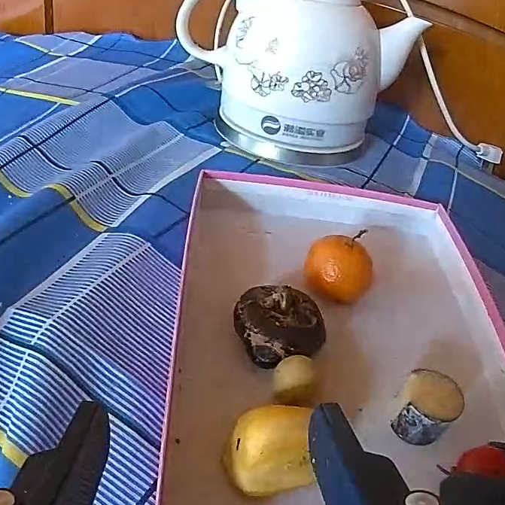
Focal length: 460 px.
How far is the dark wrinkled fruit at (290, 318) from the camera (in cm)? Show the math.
Physical span ≈ 4.5 cm
Edge pixels: (238, 335), (319, 309)
Span in pixels = √((319 - 238)² + (335 - 309)²) = 85 px
Depth = focal length × physical span / span in pixels = 460 × 4.5 / 85 = 24.4 cm
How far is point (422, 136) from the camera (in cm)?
49.9
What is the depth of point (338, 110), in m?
0.369
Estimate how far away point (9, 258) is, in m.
0.263
